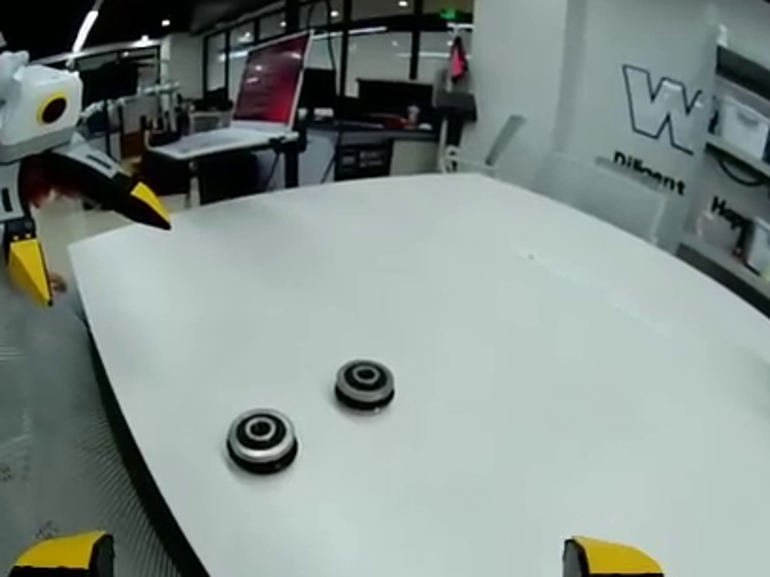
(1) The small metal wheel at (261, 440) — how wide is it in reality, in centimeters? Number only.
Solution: 4.3
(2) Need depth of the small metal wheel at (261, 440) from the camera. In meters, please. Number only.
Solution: 0.231
